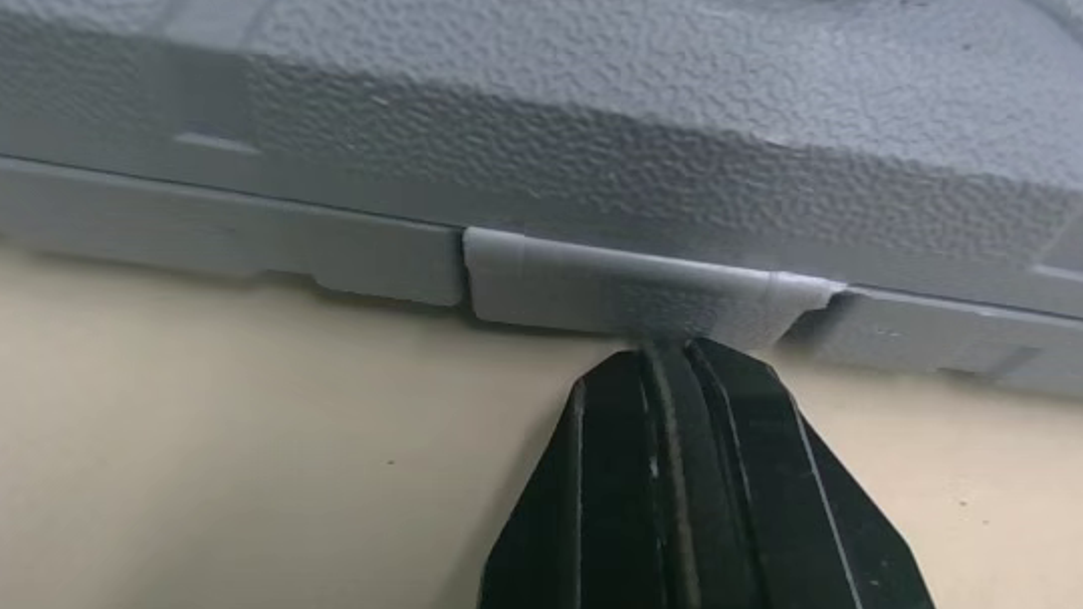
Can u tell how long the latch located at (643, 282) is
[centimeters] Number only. 3.5
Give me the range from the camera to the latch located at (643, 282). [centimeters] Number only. 8.0
